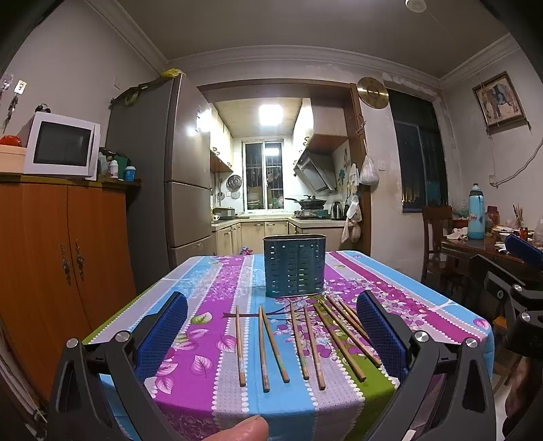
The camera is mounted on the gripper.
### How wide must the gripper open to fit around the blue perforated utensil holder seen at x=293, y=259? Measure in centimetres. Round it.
Something like 14 centimetres.

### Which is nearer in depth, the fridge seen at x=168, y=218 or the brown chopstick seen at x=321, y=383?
It looks like the brown chopstick is nearer.

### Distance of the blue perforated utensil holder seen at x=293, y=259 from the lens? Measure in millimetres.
Its depth is about 469 millimetres.

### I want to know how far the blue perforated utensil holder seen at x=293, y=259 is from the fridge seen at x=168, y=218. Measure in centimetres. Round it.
approx 79 centimetres

